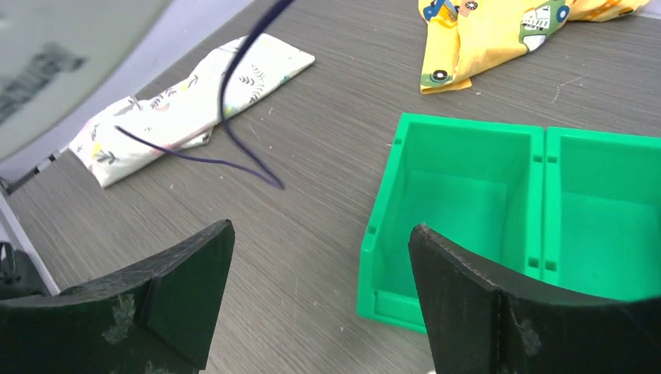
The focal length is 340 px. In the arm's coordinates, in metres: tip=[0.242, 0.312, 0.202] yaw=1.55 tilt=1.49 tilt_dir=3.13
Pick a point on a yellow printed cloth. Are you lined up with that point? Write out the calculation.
Yellow printed cloth: at (482, 31)
Where the gripper would land if it went straight down: (366, 330)
Offset right in the image ≈ 0.184 m
Offset up in the image ≈ 0.349 m
Image right, in the arm's axes = (cos(yaw), sin(yaw)) = (cos(1.55), sin(1.55)) = (0.021, 1.000)
Image up, in the arm's axes = (-sin(yaw), cos(yaw)) = (-1.000, 0.021)
Move = offset right · image right + offset up · image up = 0.184 · (0.021, 1.000) + 0.349 · (-1.000, 0.021) = (-0.345, 0.191) m
Target = tip + move = (0.242, 0.312) + (-0.345, 0.191) = (-0.103, 0.503) m
Length of the move = √((-0.345)² + 0.191²) = 0.394 m
Lined up (within 0.02 m)? 0.394 ≥ 0.02, so no
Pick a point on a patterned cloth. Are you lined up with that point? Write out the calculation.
Patterned cloth: at (173, 120)
Where the gripper would land if it went straight down: (366, 330)
Offset right in the image ≈ -0.239 m
Offset up in the image ≈ 0.276 m
Image right, in the arm's axes = (cos(yaw), sin(yaw)) = (cos(1.55), sin(1.55)) = (0.021, 1.000)
Image up, in the arm's axes = (-sin(yaw), cos(yaw)) = (-1.000, 0.021)
Move = offset right · image right + offset up · image up = -0.239 · (0.021, 1.000) + 0.276 · (-1.000, 0.021) = (-0.281, -0.233) m
Target = tip + move = (0.242, 0.312) + (-0.281, -0.233) = (-0.039, 0.079) m
Length of the move = √((-0.281)² + (-0.233)²) = 0.365 m
Lined up (within 0.02 m)? 0.365 ≥ 0.02, so no
